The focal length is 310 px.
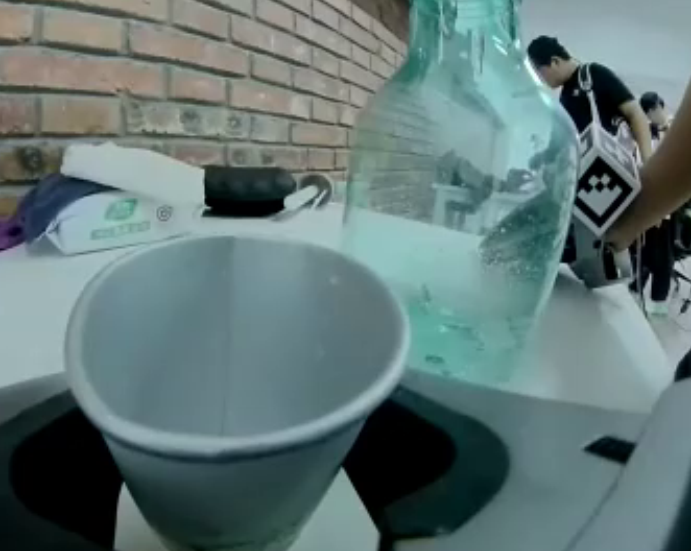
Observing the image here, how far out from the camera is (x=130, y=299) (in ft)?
0.250

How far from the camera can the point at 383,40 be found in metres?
0.879

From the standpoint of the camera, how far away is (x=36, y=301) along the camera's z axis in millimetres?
159

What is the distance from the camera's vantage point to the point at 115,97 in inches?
11.76

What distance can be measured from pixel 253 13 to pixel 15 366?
64.1 centimetres

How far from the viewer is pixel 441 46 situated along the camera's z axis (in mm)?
137

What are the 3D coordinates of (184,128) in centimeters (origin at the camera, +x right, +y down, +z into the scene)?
(-24.3, -23.1, 41.1)

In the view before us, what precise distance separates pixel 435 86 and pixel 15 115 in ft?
1.413

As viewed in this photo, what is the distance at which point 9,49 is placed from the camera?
0.157 m

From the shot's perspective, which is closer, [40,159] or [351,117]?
[40,159]

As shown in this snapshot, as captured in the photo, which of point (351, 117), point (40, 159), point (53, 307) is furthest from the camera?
point (351, 117)

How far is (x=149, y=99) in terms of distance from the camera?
0.342 metres

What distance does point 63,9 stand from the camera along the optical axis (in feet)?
0.621

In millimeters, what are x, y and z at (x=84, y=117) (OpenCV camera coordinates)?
(-324, -198, 273)

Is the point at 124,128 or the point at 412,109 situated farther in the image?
the point at 124,128

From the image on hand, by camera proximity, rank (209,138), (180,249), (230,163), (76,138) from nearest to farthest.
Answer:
(180,249), (76,138), (209,138), (230,163)

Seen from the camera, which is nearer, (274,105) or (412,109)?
(412,109)

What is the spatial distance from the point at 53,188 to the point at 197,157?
0.899 feet

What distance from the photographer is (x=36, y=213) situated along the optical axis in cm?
19.3

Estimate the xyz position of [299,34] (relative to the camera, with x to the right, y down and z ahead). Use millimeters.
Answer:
(-65, -518, 563)

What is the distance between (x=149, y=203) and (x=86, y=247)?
0.268 feet

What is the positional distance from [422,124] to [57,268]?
0.307m

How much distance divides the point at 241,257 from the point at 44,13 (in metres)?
0.434
